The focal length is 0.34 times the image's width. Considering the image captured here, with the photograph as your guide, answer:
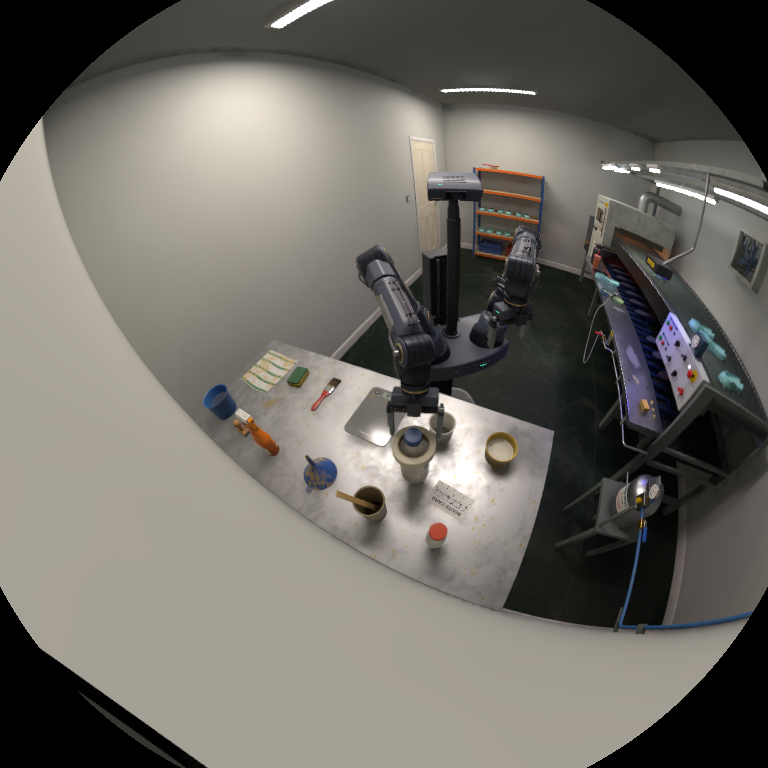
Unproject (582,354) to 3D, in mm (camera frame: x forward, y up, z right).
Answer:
(2197, 311, 2093)

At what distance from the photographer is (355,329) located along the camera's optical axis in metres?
2.662

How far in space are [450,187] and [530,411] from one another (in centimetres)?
177.1

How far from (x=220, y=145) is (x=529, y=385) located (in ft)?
9.308

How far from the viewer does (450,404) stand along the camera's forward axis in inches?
36.32

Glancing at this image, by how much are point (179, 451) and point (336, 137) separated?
96.80 inches

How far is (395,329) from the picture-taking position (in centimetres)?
56.3

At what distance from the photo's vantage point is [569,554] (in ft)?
3.599

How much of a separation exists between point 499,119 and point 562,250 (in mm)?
2462

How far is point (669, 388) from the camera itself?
920 millimetres

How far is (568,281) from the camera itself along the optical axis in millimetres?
3278

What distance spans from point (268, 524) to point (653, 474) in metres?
2.607

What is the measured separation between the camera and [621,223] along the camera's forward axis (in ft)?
5.360

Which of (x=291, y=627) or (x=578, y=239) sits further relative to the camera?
(x=578, y=239)

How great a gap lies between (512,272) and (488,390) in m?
1.672

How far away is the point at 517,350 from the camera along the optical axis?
234.2 centimetres

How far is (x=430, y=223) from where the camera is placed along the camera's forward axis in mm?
3461

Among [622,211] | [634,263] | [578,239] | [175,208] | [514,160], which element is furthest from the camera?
[578,239]

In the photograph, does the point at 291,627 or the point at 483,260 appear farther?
the point at 483,260

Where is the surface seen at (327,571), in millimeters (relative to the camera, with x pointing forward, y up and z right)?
(86, -77, -23)

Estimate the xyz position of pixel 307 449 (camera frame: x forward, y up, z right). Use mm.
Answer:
(866, -228, -266)

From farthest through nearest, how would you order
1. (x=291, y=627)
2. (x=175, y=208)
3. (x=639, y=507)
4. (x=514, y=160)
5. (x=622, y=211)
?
1. (x=514, y=160)
2. (x=622, y=211)
3. (x=175, y=208)
4. (x=639, y=507)
5. (x=291, y=627)

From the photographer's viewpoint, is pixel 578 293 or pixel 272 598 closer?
pixel 272 598
